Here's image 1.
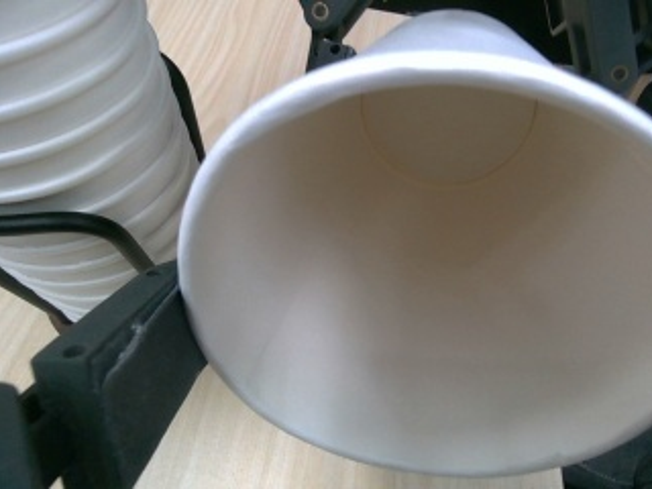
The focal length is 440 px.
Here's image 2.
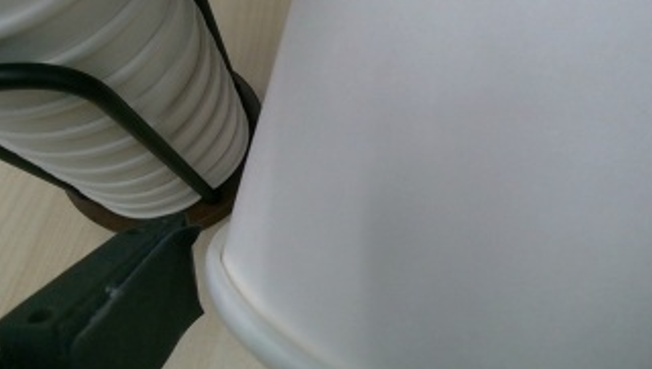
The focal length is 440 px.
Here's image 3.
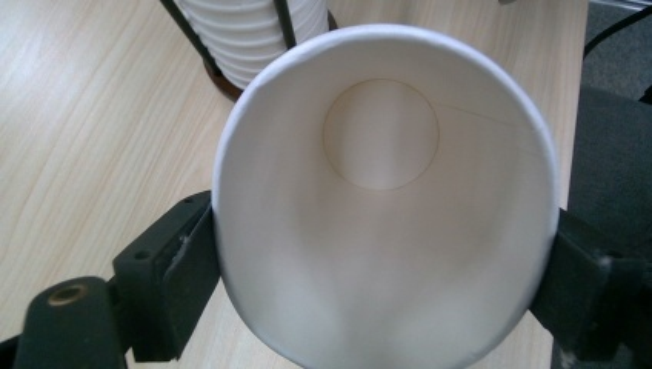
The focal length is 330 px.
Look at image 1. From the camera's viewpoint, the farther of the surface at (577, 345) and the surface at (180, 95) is the surface at (180, 95).
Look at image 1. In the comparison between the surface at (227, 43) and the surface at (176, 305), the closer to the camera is the surface at (176, 305).
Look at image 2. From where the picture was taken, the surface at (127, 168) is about 17.4cm away.
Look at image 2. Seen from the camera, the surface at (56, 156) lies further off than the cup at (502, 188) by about 11.2cm.
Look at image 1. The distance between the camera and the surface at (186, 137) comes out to 18.0cm.
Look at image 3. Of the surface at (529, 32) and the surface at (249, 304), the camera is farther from the surface at (529, 32).
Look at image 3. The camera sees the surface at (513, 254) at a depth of 8.3cm.
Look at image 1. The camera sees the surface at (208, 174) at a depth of 6.4cm.
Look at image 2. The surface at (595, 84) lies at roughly 4.8cm from the camera.
